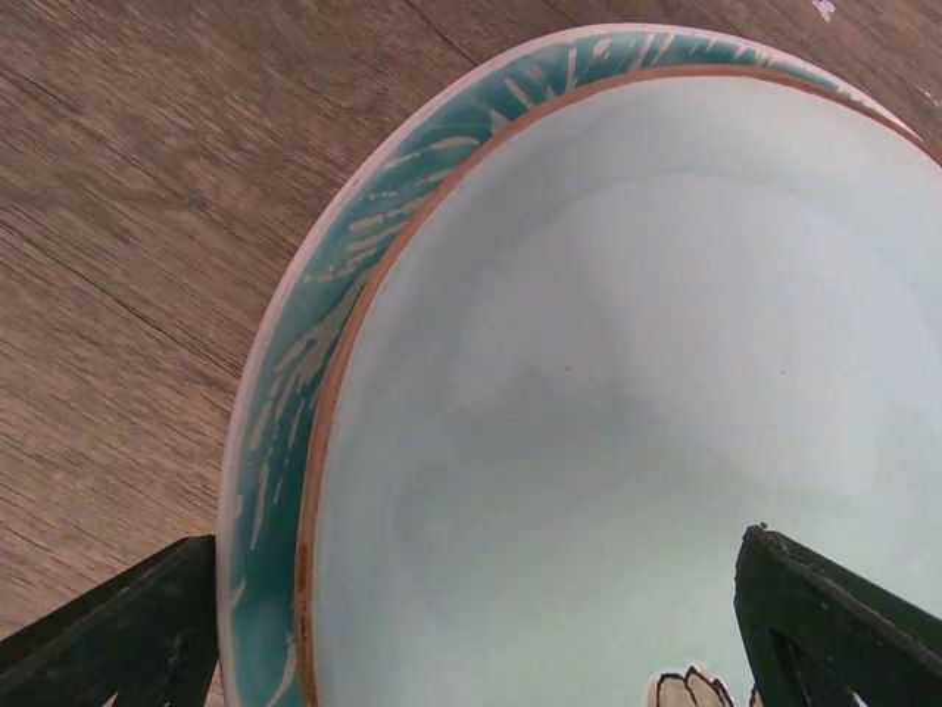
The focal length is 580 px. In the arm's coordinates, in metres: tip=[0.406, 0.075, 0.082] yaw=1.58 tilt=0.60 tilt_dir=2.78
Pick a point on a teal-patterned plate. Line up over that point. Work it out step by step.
Teal-patterned plate: at (321, 283)
Spot straight below the gripper: (458, 546)
Error right in the picture ≈ -0.027 m
Error up in the picture ≈ 0.047 m
Picture right, in the arm's axes = (cos(yaw), sin(yaw)) = (cos(1.58), sin(1.58)) = (-0.009, 1.000)
Picture up, in the arm's axes = (-sin(yaw), cos(yaw)) = (-1.000, -0.009)
Move = error right × picture right + error up × picture up = -0.027 × (-0.009, 1.000) + 0.047 × (-1.000, -0.009) = (-0.047, -0.027) m
Target = tip + move = (0.406, 0.075) + (-0.047, -0.027) = (0.359, 0.048) m
Distance to move = √((-0.047)² + (-0.027)²) = 0.054 m
Lined up to begin with (within 0.02 m)? 0.054 ≥ 0.02, so no
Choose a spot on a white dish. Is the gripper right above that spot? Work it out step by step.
White dish: at (649, 338)
Spot straight below the gripper: (458, 546)
Error right in the picture ≈ 0.046 m
Error up in the picture ≈ 0.043 m
Picture right, in the arm's axes = (cos(yaw), sin(yaw)) = (cos(1.58), sin(1.58)) = (-0.009, 1.000)
Picture up, in the arm's axes = (-sin(yaw), cos(yaw)) = (-1.000, -0.009)
Move = error right × picture right + error up × picture up = 0.046 × (-0.009, 1.000) + 0.043 × (-1.000, -0.009) = (-0.043, 0.046) m
Target = tip + move = (0.406, 0.075) + (-0.043, 0.046) = (0.363, 0.121) m
Distance to move = √((-0.043)² + 0.046²) = 0.063 m
Lined up (within 0.02 m)? 0.063 ≥ 0.02, so no
